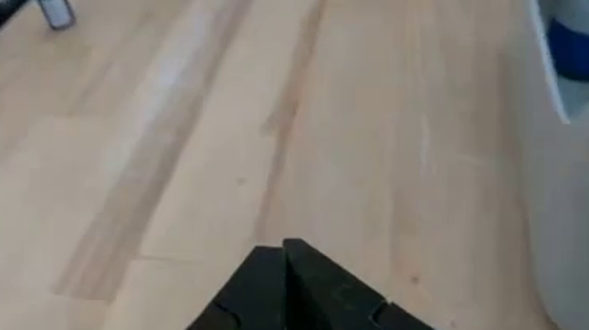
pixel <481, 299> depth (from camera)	7 in
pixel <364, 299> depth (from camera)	3 in
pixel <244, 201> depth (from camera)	8 in
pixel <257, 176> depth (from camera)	9 in
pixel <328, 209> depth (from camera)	8 in
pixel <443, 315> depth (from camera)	7 in
